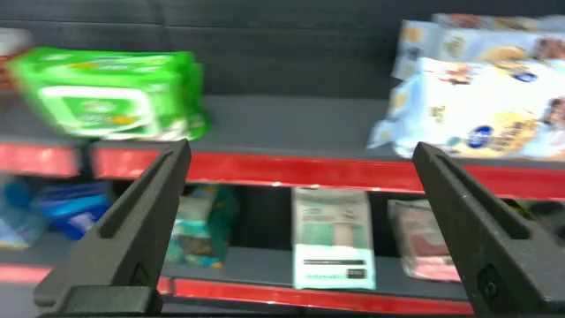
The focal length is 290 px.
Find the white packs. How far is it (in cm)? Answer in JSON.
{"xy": [481, 97], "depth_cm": 28.9}
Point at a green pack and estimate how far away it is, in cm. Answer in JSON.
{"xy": [116, 84], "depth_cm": 32.5}
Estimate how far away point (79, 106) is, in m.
0.344
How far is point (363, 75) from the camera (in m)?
0.520
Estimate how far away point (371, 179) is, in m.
0.368
